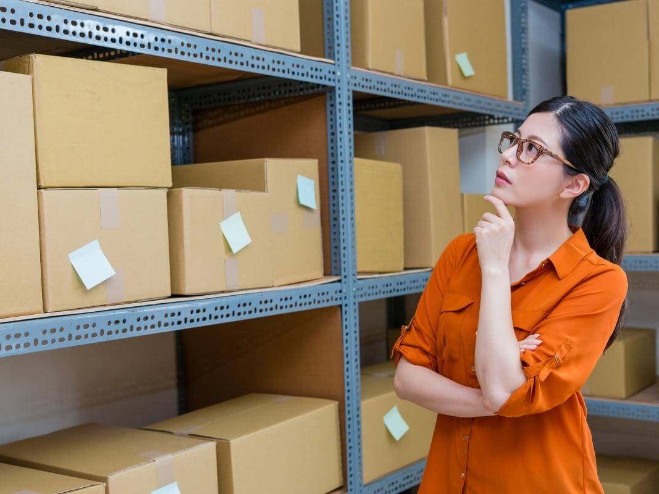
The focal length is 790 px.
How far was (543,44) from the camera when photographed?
11.8ft

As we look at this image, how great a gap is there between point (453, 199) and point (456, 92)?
1.20ft

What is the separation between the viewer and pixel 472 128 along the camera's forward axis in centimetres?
320

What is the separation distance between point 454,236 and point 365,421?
78 cm

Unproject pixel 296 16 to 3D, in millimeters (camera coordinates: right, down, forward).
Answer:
(-88, -609, 2089)

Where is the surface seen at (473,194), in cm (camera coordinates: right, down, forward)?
(52, -19, 288)

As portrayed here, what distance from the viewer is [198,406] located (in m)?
2.56

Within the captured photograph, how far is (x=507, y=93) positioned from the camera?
3.13 metres

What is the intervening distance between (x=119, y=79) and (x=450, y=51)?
139 centimetres

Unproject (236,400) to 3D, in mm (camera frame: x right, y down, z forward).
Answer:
(-273, 450, 2310)

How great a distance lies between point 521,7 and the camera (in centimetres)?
326

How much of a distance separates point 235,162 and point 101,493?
3.01 feet

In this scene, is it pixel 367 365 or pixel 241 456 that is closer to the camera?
pixel 241 456

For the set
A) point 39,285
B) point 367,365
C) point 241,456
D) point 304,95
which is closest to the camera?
point 39,285

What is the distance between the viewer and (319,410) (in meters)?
2.17

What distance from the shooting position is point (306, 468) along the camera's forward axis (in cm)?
211

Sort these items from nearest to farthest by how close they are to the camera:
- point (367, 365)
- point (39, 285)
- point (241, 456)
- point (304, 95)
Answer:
point (39, 285)
point (241, 456)
point (304, 95)
point (367, 365)

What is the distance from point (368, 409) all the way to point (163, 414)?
65 centimetres

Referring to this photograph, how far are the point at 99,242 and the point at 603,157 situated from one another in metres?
1.07

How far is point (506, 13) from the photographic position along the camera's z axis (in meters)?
3.35

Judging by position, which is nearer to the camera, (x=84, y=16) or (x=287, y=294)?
(x=84, y=16)

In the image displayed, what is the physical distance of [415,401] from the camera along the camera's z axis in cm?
172

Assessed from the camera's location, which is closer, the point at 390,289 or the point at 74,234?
the point at 74,234
